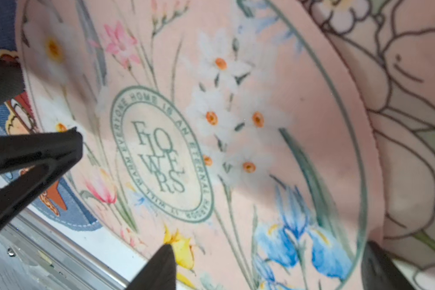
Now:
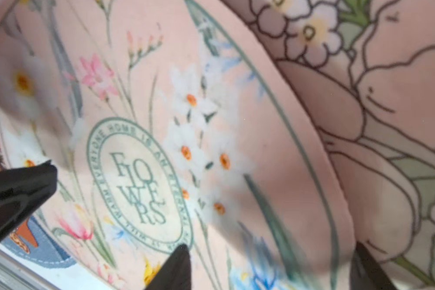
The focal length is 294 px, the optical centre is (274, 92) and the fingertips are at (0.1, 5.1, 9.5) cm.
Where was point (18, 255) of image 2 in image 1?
[49, 218]
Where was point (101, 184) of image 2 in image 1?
[124, 151]
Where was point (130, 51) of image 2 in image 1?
[154, 18]
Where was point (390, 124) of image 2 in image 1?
[417, 94]
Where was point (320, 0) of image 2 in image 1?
out of view
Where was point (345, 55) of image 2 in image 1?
[373, 20]
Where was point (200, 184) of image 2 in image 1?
[226, 148]
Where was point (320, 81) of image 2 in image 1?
[345, 48]
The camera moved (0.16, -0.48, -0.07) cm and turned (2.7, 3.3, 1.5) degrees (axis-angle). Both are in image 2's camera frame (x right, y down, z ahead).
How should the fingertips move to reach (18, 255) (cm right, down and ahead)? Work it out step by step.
In image 1: (49, 218)
Lens distortion: small
With the camera's turn undone = (49, 218) rotated by (-2.7, -3.3, -1.5) degrees = (19, 248)
Parallax in y = 248 - 255 = -7 px, too small to triangulate
Depth by eye ≈ 21.4 cm
Right of the camera ≈ -18.6 cm
Down from the camera ≈ 11.1 cm
Offset = (right, down, depth) - fingertips = (-18.6, 11.1, 21.4) - (0.1, 5.1, 9.5) = (-18.7, 6.0, 11.9) cm
Between the fingers? no
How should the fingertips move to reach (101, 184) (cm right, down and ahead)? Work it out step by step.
In image 1: (124, 151)
Lens distortion: small, but non-square pixels can throw off triangulation
Depth by eye ≈ 14.1 cm
Right of the camera ≈ -8.3 cm
Down from the camera ≈ 4.1 cm
Offset = (right, down, depth) - fingertips = (-8.3, 4.1, 14.1) - (0.1, 5.1, 9.5) = (-8.4, -1.0, 4.6) cm
Between the fingers? no
